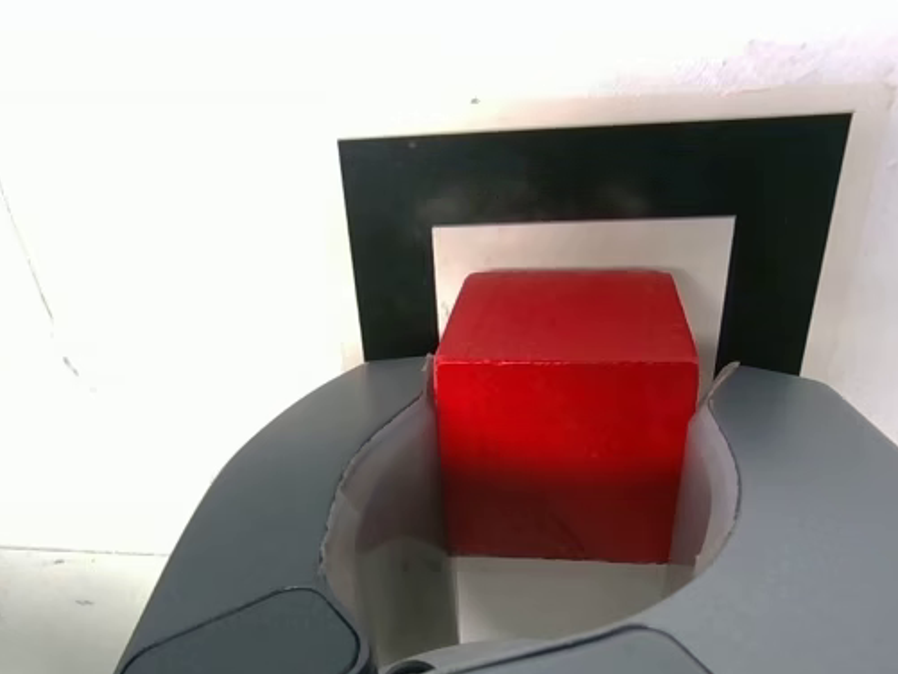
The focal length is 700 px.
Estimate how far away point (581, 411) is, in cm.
10.8
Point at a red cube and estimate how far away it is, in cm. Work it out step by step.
Position in the image: (567, 370)
Endpoints: (438, 416), (690, 416)
Apparent span = 690 - 438 = 252 px
Physical span ≈ 3.9 cm
Depth = focal length * physical span / apparent span = 700 * 3.9 / 252 = 10.8 cm
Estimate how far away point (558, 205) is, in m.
0.14
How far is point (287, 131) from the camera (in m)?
0.14
